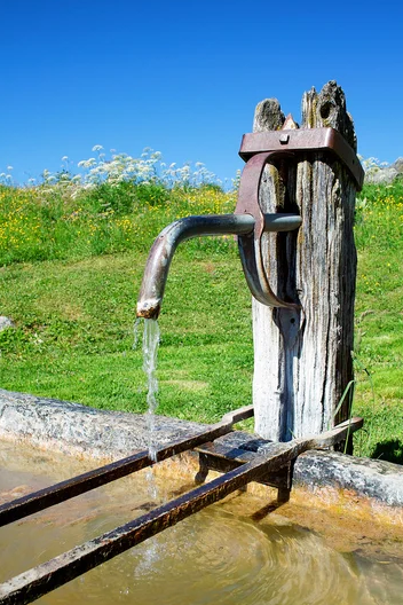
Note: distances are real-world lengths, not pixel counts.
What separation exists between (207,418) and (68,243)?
22.9 feet

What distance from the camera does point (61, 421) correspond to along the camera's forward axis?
333 cm

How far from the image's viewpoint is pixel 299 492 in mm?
2682

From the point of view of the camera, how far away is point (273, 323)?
287 centimetres

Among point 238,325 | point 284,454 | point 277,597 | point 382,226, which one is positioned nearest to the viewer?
point 277,597

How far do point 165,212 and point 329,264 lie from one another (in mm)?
8822

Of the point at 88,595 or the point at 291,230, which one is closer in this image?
the point at 88,595

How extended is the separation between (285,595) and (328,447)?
29.0 inches

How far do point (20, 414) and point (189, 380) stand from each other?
185cm

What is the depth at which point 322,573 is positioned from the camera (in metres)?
2.29

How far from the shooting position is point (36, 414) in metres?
3.41

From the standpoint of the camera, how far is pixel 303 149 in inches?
106

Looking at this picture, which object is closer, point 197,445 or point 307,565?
point 307,565

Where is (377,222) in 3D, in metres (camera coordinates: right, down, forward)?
(2.57, -1.16, 10.44)

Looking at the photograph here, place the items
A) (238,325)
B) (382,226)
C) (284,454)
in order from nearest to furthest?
(284,454) < (238,325) < (382,226)

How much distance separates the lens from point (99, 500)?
2940 mm

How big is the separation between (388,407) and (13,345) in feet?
13.0

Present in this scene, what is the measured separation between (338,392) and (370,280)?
562 cm

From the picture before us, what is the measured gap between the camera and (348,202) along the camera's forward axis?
2.83 meters

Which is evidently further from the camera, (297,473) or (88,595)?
(297,473)

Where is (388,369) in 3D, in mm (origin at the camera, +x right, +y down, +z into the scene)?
(1318, 472, 5003)

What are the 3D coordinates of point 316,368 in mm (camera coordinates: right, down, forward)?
(459, 263, 2832)

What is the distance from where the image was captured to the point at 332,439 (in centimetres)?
280
